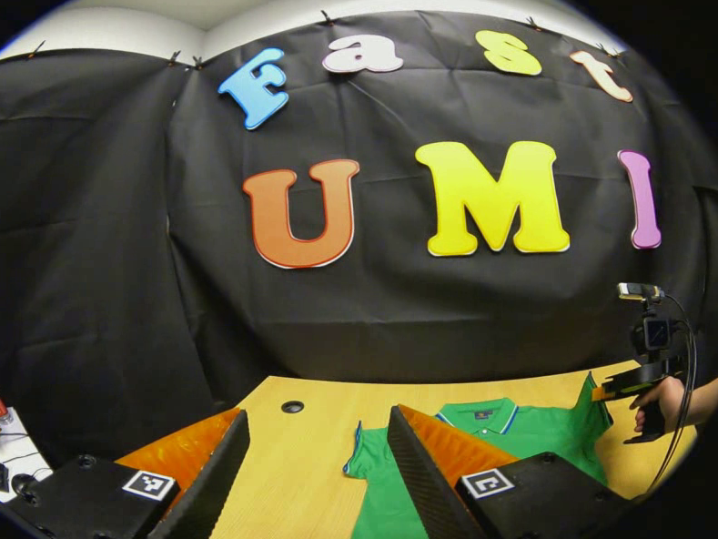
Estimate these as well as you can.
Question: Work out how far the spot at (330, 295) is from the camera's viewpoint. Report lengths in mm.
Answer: It's 676 mm away.

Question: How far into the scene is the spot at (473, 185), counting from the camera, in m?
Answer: It's about 0.586 m away.

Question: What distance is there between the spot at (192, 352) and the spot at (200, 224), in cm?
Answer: Just about 40.1 cm.

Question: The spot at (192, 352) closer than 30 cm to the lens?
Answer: No

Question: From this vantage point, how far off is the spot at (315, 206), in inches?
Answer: It's roughly 26.6 in from the lens.

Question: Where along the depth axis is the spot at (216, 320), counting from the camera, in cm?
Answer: Estimated at 71.3 cm.

